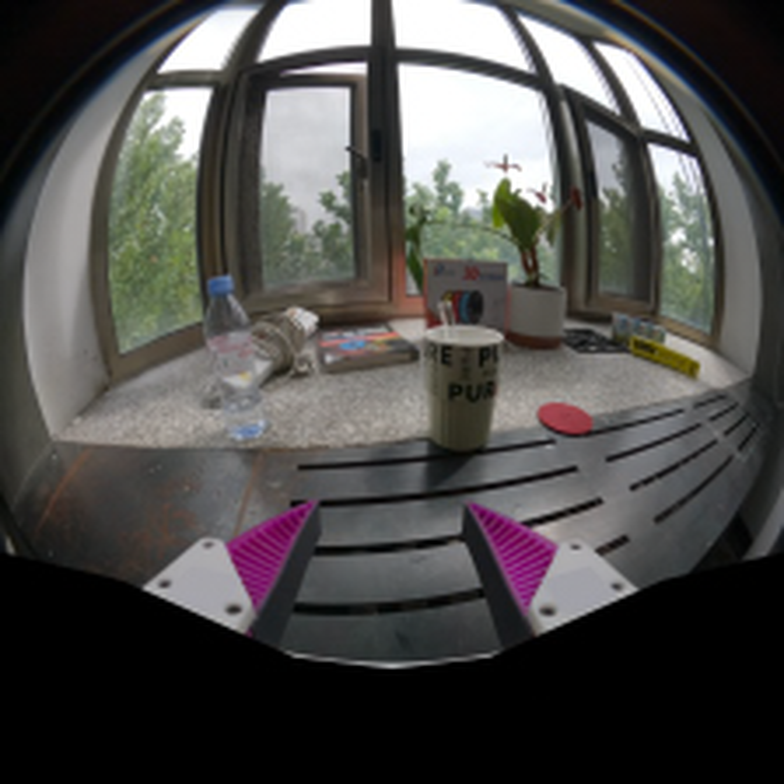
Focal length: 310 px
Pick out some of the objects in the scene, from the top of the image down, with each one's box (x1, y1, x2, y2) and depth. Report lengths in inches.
- potted plant: [494, 175, 581, 350]; 26.2 in
- potted plant: [406, 206, 430, 294]; 23.5 in
- white box: [424, 259, 508, 332]; 27.5 in
- clear plastic bottle: [203, 276, 270, 441]; 13.7 in
- book: [315, 322, 420, 374]; 26.7 in
- white cup: [424, 326, 504, 452]; 11.9 in
- red round coaster: [539, 402, 592, 434]; 15.7 in

